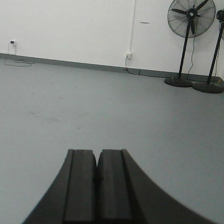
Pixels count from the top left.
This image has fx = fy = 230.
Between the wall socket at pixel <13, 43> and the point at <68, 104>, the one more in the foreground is the point at <68, 104>.
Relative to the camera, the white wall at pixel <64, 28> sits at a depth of 376 cm.
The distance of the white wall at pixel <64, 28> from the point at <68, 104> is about 186 cm.
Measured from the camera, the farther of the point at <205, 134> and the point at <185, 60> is the point at <185, 60>.
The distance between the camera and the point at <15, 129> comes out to 190 cm.
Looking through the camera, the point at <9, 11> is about 378 cm away.
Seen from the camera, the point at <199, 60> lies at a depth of 361 cm.
